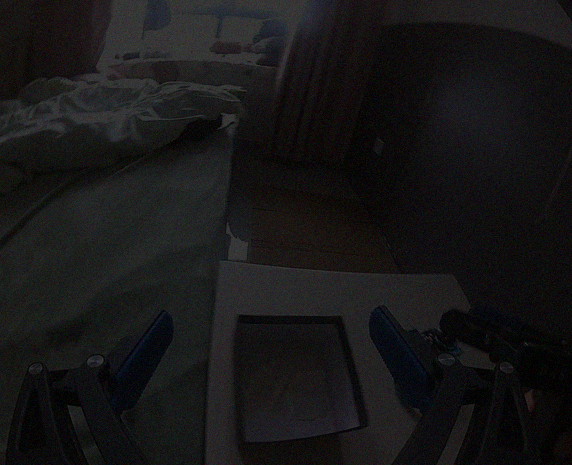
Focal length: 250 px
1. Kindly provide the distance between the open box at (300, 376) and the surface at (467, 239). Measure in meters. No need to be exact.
0.81 meters
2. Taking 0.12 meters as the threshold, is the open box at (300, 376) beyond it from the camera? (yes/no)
yes
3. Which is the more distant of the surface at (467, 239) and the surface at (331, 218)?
the surface at (331, 218)
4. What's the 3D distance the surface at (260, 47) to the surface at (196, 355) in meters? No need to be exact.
1.80 meters
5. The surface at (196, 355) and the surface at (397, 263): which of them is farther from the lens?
the surface at (397, 263)
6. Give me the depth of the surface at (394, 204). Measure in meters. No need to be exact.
1.18 meters
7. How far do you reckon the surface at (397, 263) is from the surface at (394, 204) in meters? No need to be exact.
0.30 meters
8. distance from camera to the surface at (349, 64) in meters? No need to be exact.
1.28 meters
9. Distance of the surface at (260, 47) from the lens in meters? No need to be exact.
1.35 meters
